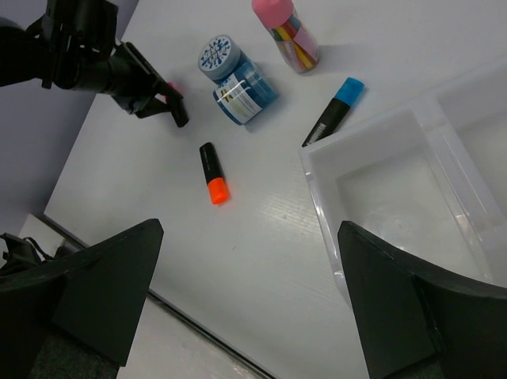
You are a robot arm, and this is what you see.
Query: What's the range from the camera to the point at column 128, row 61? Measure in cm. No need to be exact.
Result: 47 cm
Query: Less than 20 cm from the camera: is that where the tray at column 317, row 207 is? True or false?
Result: false
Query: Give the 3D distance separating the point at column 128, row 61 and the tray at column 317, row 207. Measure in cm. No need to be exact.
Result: 37 cm
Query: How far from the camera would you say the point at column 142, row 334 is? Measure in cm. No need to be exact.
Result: 45 cm
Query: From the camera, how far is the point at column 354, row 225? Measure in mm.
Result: 134 mm
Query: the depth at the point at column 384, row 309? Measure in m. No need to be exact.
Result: 0.09 m
